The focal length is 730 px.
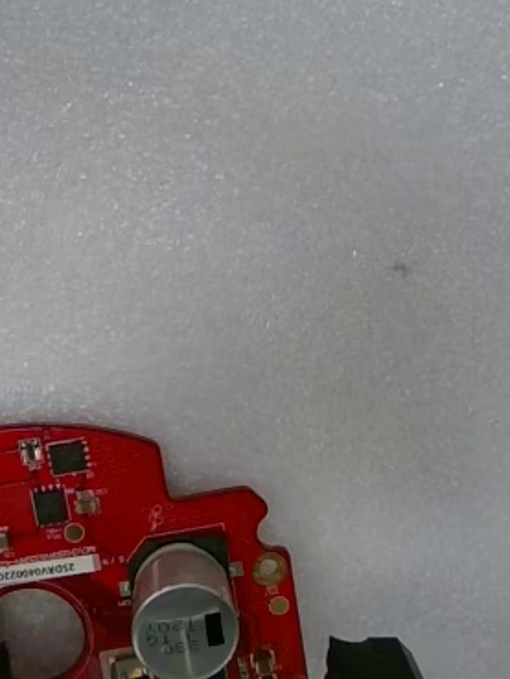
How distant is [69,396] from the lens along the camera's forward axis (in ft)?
0.384

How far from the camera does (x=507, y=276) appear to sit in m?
0.124

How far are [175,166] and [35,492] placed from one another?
5.7 centimetres

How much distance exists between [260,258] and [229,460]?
35 millimetres

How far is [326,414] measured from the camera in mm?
126

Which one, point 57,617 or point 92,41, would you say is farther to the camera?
point 57,617

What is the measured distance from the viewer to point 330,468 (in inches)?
5.08

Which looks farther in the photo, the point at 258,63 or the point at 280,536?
the point at 280,536

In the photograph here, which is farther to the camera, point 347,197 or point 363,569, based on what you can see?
point 363,569

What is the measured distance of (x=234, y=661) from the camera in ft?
0.416

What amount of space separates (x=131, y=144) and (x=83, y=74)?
0.040 feet

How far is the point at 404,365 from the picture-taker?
0.411 feet

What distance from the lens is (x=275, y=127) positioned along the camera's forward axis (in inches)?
4.34

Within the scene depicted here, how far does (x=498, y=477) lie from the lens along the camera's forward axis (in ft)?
0.442

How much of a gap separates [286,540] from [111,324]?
0.051 metres

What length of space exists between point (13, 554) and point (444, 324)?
0.267ft

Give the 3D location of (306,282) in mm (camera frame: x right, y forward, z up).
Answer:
(8, 118, 9)

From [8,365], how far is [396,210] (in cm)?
6.7

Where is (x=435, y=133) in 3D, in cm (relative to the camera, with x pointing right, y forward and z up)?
(2.8, 11.5, 3.2)

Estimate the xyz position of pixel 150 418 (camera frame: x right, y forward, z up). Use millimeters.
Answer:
(-18, 121, -13)

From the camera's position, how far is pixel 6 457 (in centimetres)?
11.6
